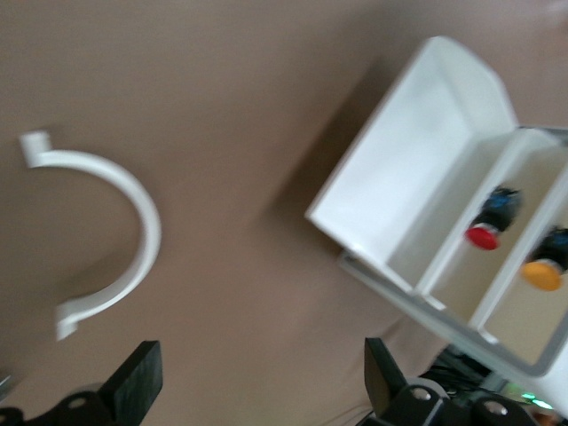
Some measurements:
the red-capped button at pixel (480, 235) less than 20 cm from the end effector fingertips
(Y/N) N
